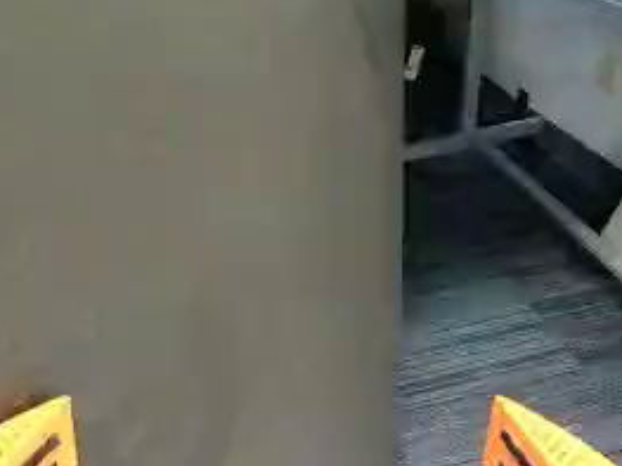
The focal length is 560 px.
[request] Of the surface at (530, 386) and the surface at (528, 169), which is a longer way from the camera?
[reply] Of the surface at (530, 386) and the surface at (528, 169), the more remote from the camera is the surface at (528, 169).
[request] How far is the surface at (415, 377) away from the surface at (590, 306) (metres)?
[reply] The surface at (590, 306) lies at a distance from the surface at (415, 377) of about 0.5 metres.
[request] Which of the surface at (566, 188) and the surface at (590, 382) is at the greater distance from the camera?
[reply] Given the surface at (566, 188) and the surface at (590, 382), the farther one from the lens is the surface at (566, 188).
